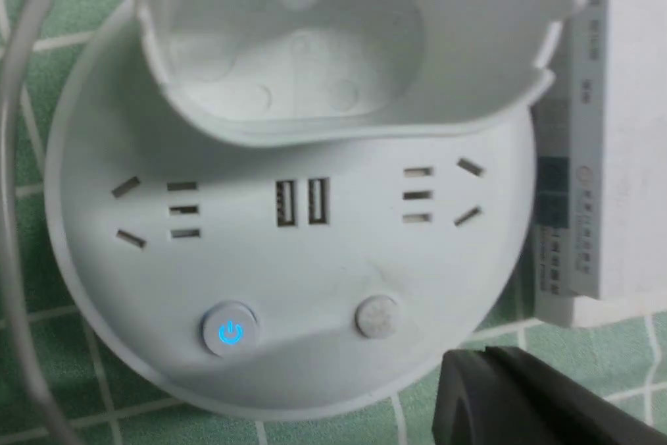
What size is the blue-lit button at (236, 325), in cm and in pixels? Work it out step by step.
Real size ~ 1.5 cm
Opposite edges: (202, 333), (256, 322)
Size in the image = sqrt((256 - 202)**2 + (333 - 322)**2) = 55 px
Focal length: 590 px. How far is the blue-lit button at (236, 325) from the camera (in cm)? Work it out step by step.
Distance from the camera = focal length * real size / size in the image = 590 * 1.5 / 55 = 16.1 cm
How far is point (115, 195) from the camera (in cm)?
15.3
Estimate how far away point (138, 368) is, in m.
0.169
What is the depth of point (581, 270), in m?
0.171
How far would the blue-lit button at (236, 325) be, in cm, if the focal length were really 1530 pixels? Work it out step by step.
Distance from the camera = focal length * real size / size in the image = 1530 * 1.5 / 55 = 41.7 cm
